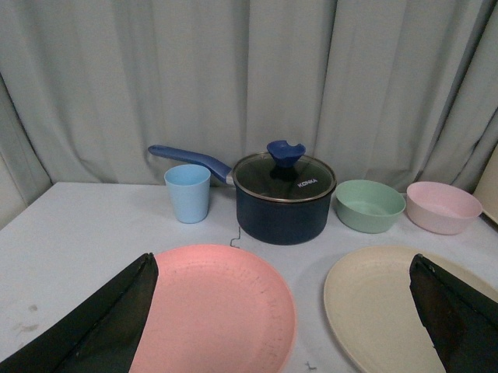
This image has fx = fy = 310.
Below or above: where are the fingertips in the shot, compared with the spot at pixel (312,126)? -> Below
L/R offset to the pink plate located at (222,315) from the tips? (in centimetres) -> Left 4.1 cm
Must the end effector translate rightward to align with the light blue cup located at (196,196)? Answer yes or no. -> No
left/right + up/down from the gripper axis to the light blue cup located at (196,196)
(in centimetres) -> Left 9.4 cm, down 19.2 cm
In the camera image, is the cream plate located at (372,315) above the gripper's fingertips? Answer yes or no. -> No
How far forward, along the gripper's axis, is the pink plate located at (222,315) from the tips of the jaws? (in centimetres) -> Approx. 17.4 cm
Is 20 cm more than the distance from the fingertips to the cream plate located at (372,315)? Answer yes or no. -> No
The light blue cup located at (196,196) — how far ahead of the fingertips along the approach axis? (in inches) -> Approx. 14.1 in
